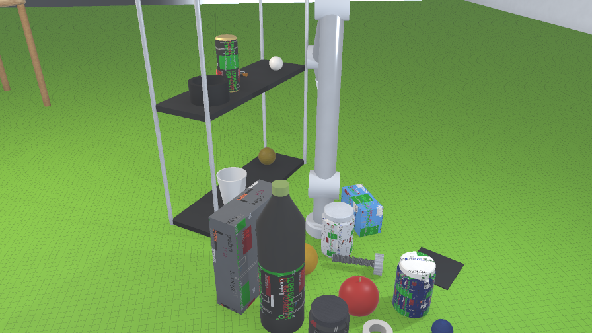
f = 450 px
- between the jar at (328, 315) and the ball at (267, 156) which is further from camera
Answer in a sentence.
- It would be the ball.
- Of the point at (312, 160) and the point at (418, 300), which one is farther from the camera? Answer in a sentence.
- I'd go with the point at (312, 160).
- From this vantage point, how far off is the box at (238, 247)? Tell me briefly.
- Depth: 830 mm.
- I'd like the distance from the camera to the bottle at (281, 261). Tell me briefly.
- 776 mm or so.
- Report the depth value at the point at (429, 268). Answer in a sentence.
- Its depth is about 855 mm.
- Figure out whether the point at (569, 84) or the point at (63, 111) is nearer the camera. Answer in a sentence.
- I'd say the point at (63, 111).
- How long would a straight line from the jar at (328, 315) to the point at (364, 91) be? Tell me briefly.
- Around 1601 mm, point to point.
